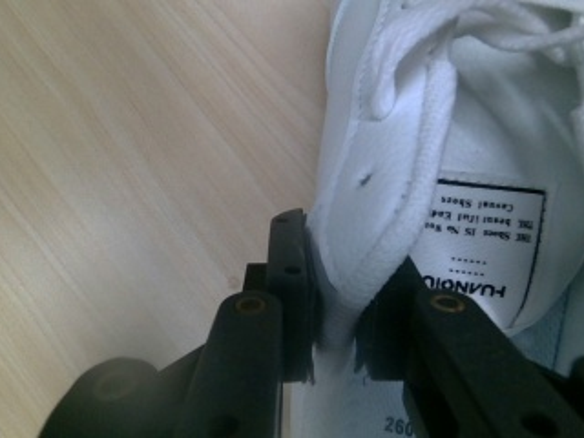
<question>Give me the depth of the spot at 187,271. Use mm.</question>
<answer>~193 millimetres</answer>
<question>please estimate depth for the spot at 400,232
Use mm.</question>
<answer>~79 millimetres</answer>
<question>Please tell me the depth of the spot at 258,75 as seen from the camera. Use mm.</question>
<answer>~187 millimetres</answer>
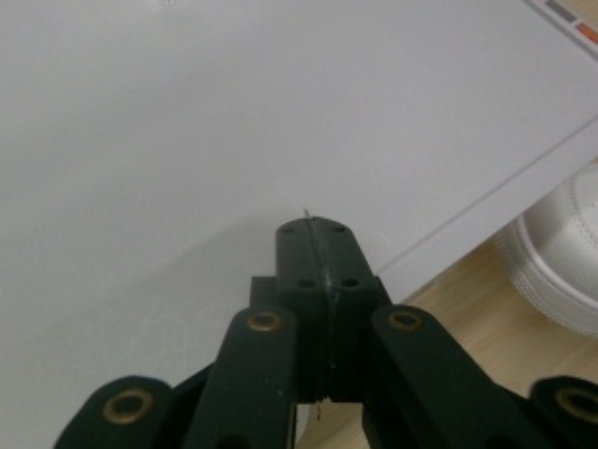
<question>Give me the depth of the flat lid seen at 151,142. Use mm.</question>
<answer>~137 millimetres</answer>
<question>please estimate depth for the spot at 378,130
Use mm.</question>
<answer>~140 millimetres</answer>
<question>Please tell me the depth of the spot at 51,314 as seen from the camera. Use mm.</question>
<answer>~112 millimetres</answer>
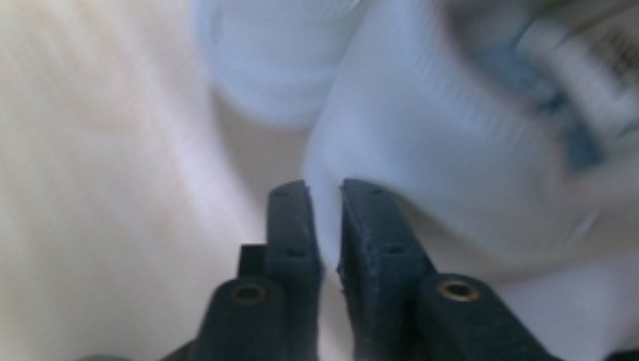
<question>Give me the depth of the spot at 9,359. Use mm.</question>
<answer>~171 millimetres</answer>
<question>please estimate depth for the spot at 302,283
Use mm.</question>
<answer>~78 millimetres</answer>
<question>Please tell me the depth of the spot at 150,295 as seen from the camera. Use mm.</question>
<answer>~183 millimetres</answer>
